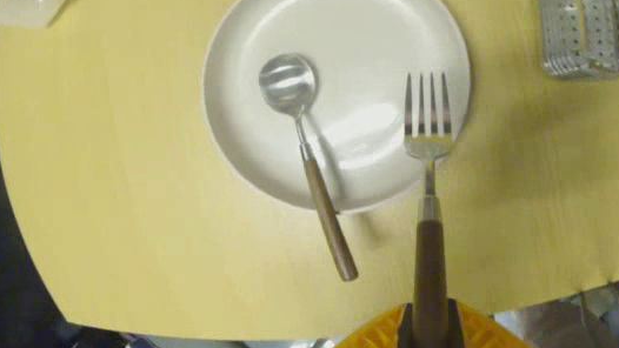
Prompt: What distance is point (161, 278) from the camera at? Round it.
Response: Close to 15 inches.

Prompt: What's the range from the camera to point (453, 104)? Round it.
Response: The camera is 10 inches from point (453, 104).

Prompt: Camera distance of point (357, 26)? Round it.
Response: Depth: 11 inches.

